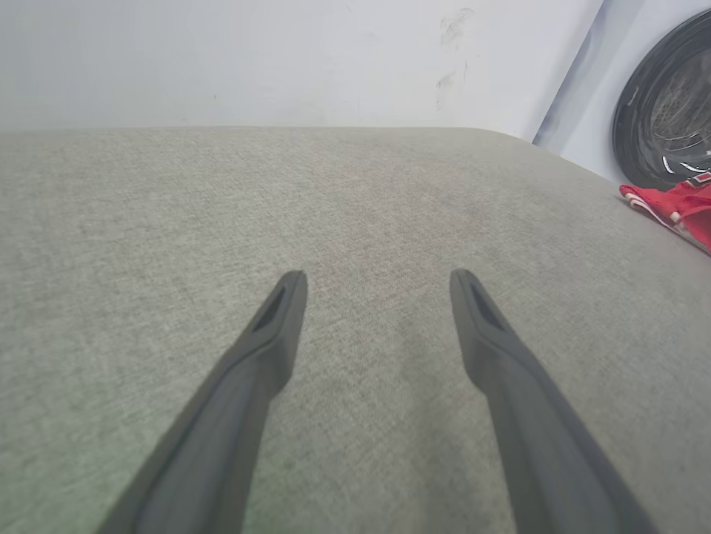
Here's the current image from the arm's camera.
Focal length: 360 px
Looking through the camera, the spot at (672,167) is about 914 mm away.
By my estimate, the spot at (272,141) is 275 mm from the camera.
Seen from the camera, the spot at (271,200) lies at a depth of 201 mm.
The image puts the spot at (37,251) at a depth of 141 mm.
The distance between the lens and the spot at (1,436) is 91 mm.
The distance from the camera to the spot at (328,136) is 318 mm.
